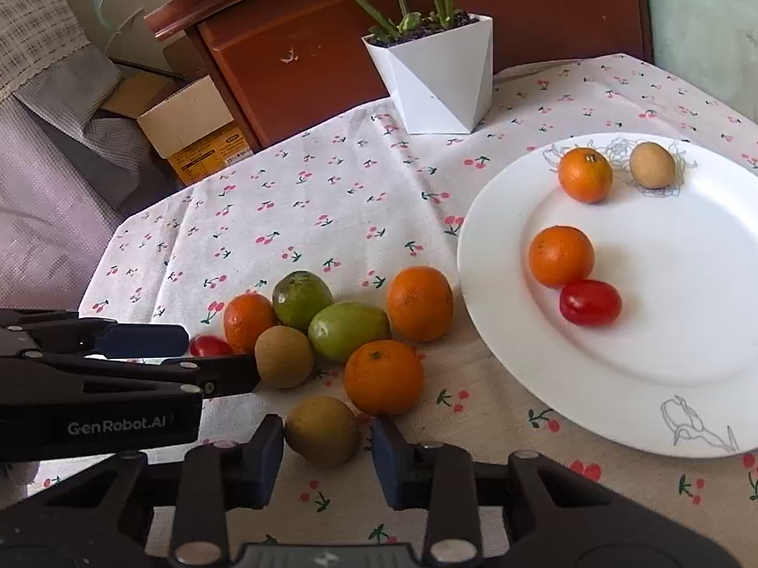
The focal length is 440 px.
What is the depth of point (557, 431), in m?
0.136
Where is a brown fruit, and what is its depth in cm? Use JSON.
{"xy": [323, 431], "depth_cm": 15.3}
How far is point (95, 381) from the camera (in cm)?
12.4
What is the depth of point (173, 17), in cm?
27.4
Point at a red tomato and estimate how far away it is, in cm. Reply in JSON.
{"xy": [591, 303], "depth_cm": 14.2}
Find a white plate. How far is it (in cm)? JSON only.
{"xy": [691, 352], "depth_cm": 12.4}
